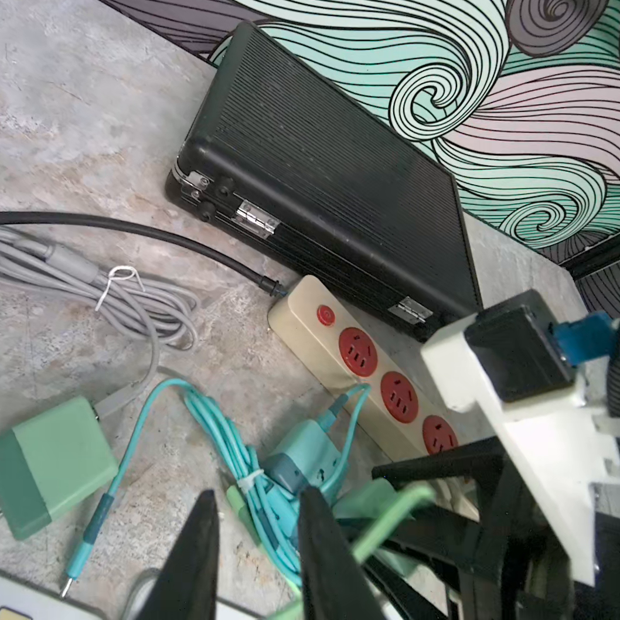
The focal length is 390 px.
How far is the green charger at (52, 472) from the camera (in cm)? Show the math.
True size ≈ 4.0 cm
Endpoints: (27, 420), (70, 508)
Size in the image = √((70 − 27)² + (508 − 420)²) = 98 px
Distance = focal length × true size / size in the image = 390 × 4.0 / 98 = 15.9 cm
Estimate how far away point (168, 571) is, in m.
0.069
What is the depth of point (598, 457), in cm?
12.5
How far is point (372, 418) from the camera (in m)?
0.293
